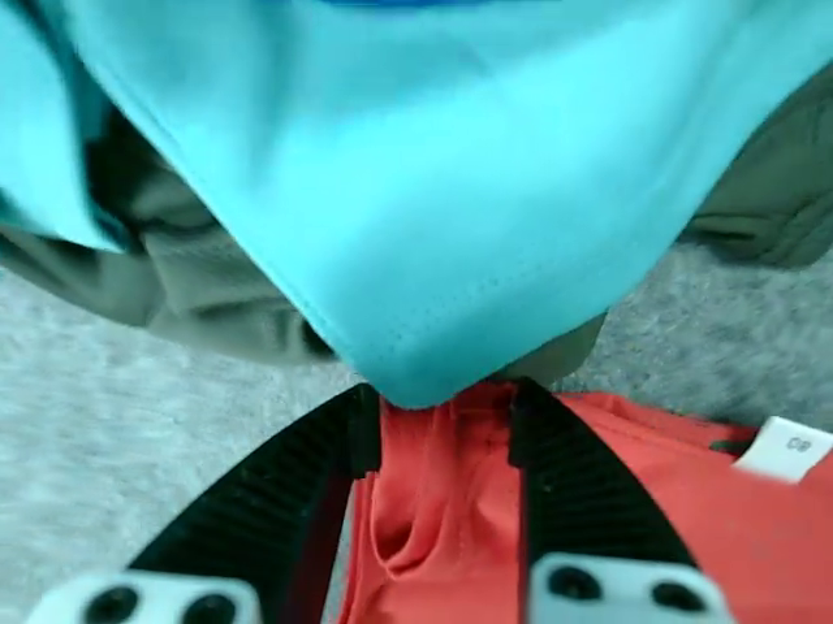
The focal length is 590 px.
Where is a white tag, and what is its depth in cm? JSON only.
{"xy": [786, 449], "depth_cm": 12.9}
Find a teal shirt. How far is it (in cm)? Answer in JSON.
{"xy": [431, 169], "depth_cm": 8.3}
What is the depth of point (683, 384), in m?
0.14
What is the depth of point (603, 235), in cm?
8.9
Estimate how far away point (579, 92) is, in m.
0.08
